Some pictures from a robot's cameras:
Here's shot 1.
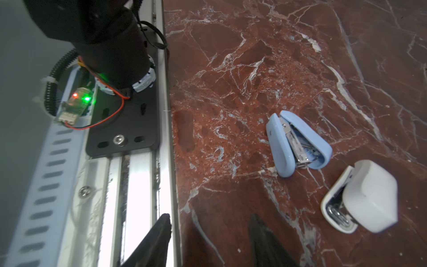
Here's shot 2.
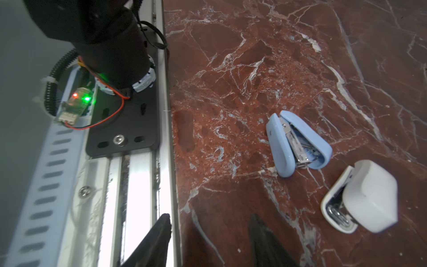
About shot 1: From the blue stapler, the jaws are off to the left as seen in the photo.
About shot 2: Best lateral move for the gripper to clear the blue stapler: left.
